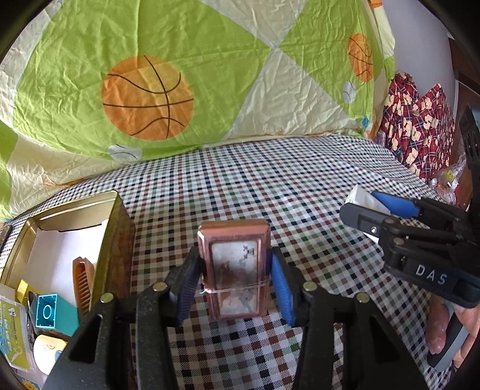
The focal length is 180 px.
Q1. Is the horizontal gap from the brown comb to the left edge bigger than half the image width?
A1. no

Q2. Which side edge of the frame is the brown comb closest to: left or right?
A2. left

